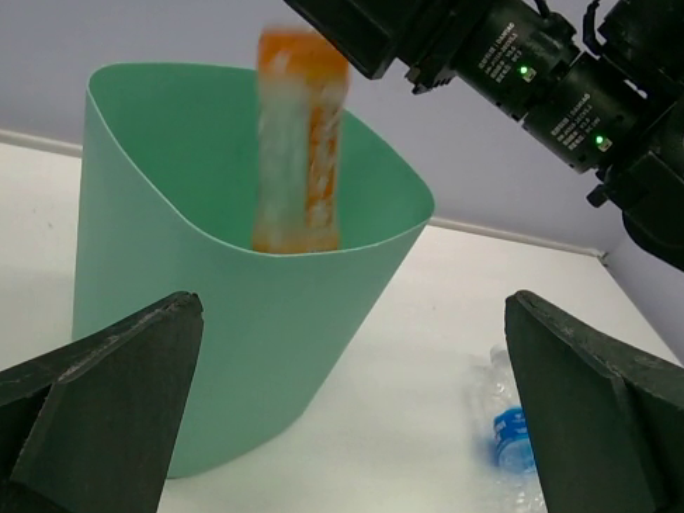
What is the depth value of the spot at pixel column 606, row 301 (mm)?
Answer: 928 millimetres
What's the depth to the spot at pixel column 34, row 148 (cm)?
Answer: 68.0 centimetres
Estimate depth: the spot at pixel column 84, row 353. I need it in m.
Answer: 0.102 metres
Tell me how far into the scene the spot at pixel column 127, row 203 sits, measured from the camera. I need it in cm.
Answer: 31.4 centimetres
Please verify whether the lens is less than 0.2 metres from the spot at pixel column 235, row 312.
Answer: Nope
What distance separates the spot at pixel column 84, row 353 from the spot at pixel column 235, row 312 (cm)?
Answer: 21.0 centimetres
